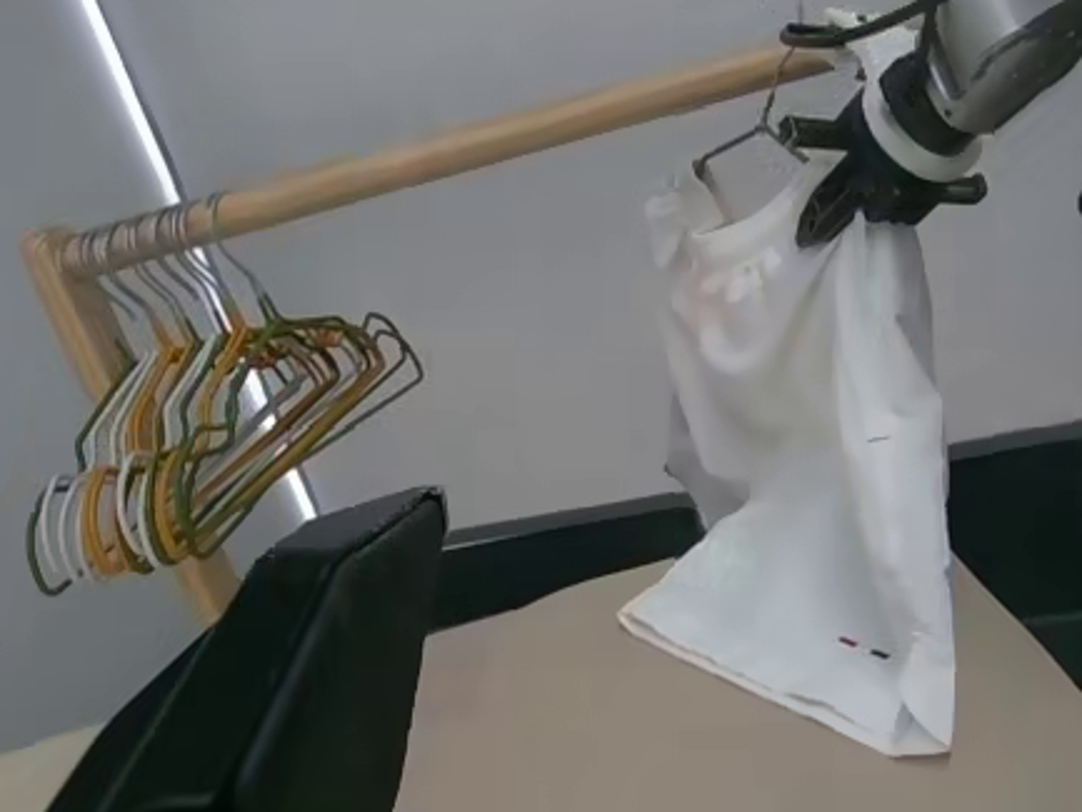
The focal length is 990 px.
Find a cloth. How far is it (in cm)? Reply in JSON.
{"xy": [810, 598], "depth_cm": 57.9}
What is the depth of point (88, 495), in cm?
58.1
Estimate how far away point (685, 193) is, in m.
0.647
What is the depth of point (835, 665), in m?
0.516
